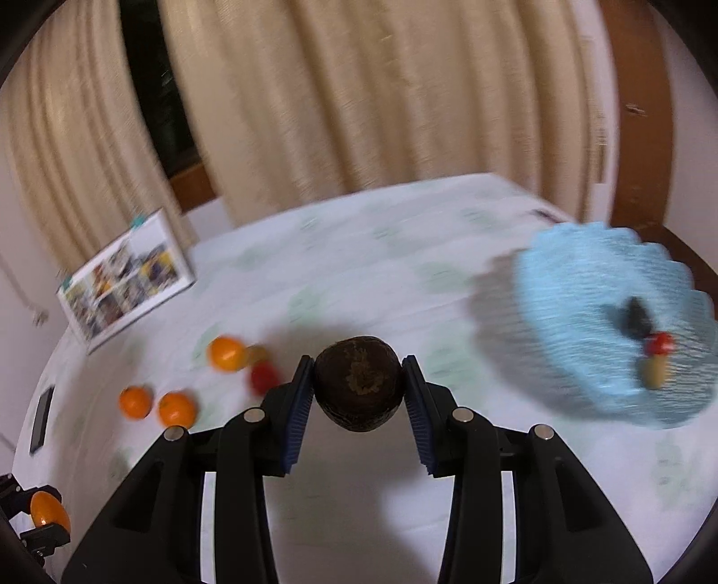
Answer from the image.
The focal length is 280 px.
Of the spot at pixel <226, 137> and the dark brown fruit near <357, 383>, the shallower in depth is the dark brown fruit near <357, 383>.
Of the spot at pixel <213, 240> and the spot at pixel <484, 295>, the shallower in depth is the spot at pixel <484, 295>.
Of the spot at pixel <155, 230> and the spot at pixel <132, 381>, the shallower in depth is the spot at pixel <132, 381>.
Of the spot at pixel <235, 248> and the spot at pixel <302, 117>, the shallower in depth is the spot at pixel <235, 248>.
